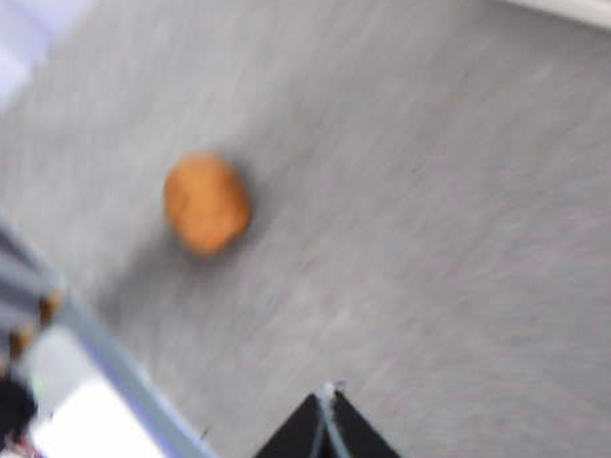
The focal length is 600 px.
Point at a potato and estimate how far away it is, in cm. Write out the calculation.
Position in the image: (207, 203)
Opposite edges: (174, 166), (238, 237)
Size in pixels = sqrt((238 - 174)^2 + (237 - 166)^2) = 96 px
Actual size ≈ 7.9 cm
Distance from the camera = focal length * actual size / size in pixels = 600 * 7.9 / 96 = 49.4 cm
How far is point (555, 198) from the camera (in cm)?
38.0
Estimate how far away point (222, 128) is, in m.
0.555
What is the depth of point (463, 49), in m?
0.464
